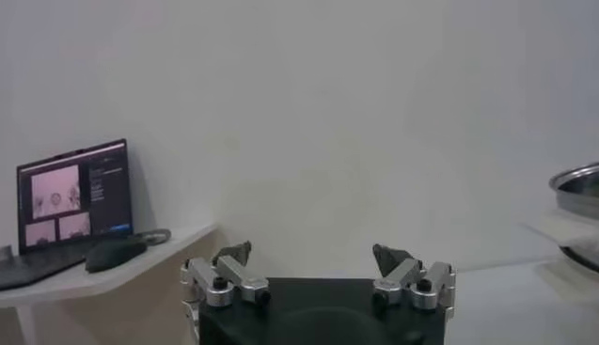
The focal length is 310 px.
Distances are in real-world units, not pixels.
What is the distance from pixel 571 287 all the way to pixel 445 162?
0.384m

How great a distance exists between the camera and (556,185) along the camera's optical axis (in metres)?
0.369

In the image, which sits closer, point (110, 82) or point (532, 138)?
point (532, 138)

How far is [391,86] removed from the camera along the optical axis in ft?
2.188

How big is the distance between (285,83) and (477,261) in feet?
1.896

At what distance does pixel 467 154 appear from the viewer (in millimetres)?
646

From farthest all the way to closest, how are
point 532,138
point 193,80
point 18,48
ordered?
point 18,48, point 193,80, point 532,138

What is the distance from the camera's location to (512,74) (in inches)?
24.23

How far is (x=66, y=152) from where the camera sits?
2.858ft

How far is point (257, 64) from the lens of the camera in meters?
0.728

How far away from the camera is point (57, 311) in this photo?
3.041ft

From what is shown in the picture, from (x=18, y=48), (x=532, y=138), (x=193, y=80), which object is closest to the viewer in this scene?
(x=532, y=138)

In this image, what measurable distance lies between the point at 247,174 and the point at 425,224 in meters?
0.425

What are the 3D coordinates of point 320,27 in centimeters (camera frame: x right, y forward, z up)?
(4.6, 68.9, 32.3)

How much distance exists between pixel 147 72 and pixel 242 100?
0.894 ft

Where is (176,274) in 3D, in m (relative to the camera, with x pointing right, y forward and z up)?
(-0.330, 0.826, -0.272)

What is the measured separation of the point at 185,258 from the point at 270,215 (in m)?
0.268

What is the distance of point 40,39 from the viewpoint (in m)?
0.859

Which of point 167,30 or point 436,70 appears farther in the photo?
point 167,30

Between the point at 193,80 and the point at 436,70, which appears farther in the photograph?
the point at 193,80

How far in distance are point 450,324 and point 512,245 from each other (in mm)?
267

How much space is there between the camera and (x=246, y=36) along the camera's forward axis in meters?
0.728

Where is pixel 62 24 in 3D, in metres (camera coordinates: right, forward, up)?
(-0.646, 0.839, 0.401)
